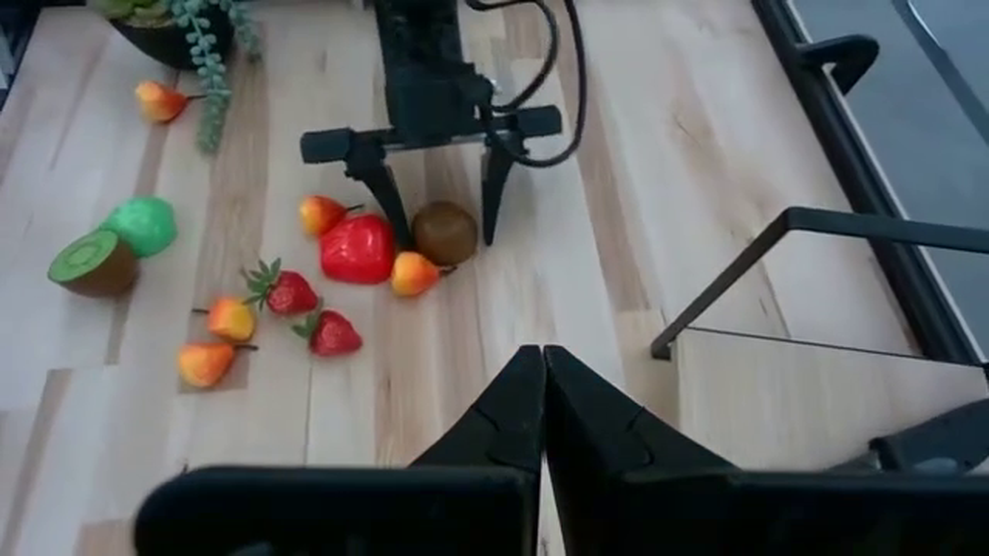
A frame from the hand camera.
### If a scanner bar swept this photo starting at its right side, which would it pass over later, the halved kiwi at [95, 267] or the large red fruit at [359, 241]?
The halved kiwi.

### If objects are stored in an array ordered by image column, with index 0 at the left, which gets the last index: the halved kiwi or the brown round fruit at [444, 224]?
The brown round fruit.

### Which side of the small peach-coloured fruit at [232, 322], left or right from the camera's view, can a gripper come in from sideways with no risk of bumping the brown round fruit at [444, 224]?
Left.

